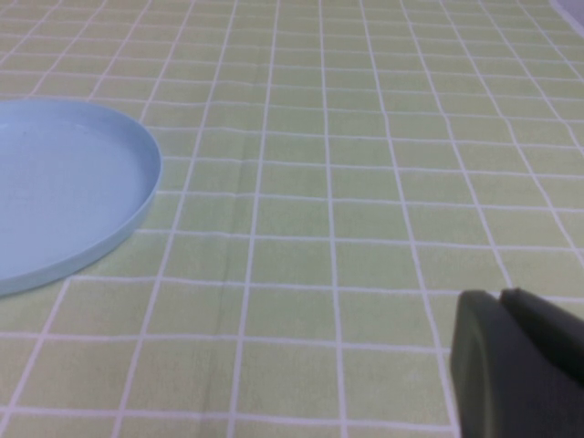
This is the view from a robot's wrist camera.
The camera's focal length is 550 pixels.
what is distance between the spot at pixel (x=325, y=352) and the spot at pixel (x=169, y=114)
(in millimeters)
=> Around 268 mm
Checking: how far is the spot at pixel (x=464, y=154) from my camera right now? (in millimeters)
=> Around 431 mm
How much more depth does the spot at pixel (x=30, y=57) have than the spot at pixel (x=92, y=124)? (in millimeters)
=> Around 112 mm
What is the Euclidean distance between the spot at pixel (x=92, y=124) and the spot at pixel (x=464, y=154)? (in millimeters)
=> Around 287 mm
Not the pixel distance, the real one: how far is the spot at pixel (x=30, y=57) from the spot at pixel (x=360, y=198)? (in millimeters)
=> Around 370 mm
